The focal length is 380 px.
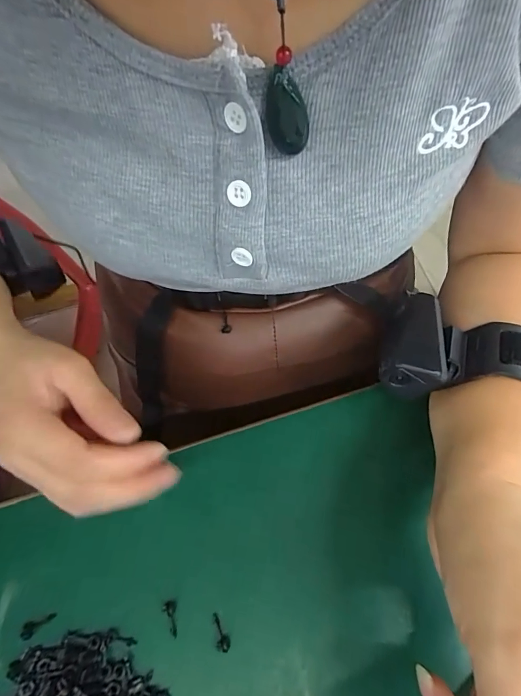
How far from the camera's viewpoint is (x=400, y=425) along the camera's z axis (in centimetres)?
25.3

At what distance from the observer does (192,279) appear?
0.217m

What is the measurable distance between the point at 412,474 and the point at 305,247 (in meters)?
0.160

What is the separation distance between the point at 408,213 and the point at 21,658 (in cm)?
30.8

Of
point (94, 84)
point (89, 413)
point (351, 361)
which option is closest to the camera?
point (94, 84)

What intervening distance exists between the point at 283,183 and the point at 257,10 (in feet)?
0.202

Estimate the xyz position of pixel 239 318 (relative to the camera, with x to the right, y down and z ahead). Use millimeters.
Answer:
(-16, -23, 293)

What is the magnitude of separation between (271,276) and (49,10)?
0.138 metres

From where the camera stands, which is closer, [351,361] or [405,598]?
[405,598]

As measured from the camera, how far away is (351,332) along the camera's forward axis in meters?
0.303

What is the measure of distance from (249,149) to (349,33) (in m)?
0.054

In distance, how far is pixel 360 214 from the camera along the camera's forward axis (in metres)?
0.185

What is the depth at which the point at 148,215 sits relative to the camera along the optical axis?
0.188 m

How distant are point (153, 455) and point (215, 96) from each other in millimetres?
176

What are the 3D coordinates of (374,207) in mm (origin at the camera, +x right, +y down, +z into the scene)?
(54, -67, 184)

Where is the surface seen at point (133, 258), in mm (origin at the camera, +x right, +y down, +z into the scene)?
(-69, -49, 208)

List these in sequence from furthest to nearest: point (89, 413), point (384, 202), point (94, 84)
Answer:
point (89, 413) > point (384, 202) > point (94, 84)

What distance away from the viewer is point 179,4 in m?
0.140

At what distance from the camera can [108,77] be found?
153 millimetres

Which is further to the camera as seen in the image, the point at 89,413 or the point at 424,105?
the point at 89,413

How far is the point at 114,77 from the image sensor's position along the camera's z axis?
152 mm

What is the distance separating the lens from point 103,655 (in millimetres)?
203

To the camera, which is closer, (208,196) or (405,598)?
(208,196)
